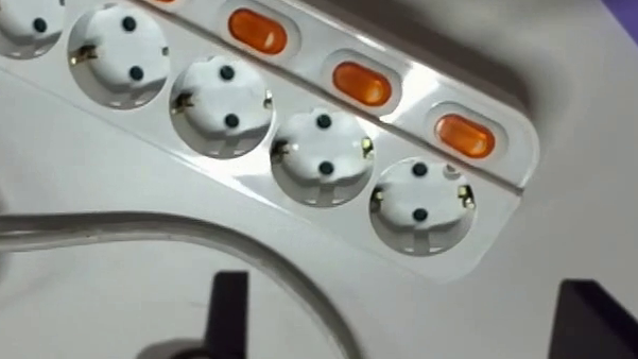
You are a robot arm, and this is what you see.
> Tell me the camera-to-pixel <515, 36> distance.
310 mm
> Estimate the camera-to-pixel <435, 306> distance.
351 mm
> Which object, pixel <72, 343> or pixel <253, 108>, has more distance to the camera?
Pixel <72, 343>
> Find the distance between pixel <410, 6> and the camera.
309 mm
